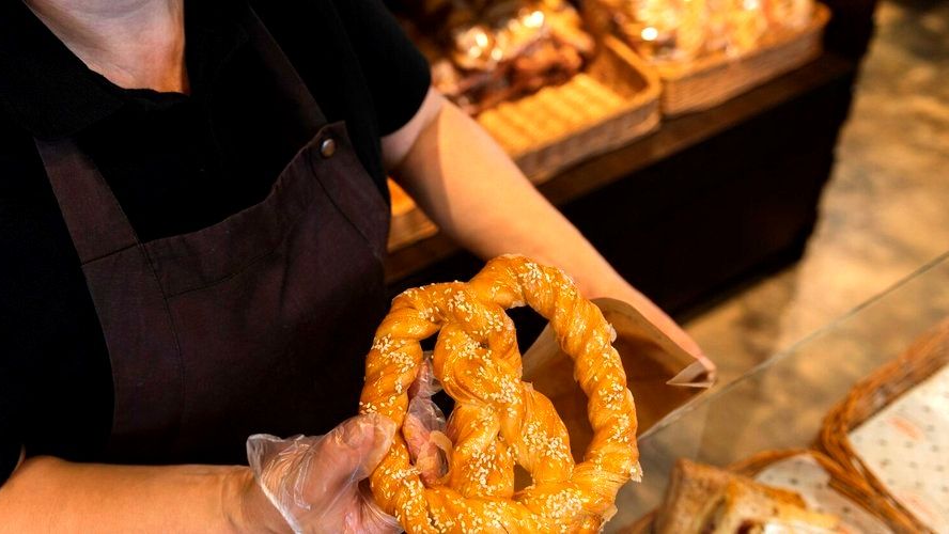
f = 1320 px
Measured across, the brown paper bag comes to 6 inches.
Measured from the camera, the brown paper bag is 42 inches away.
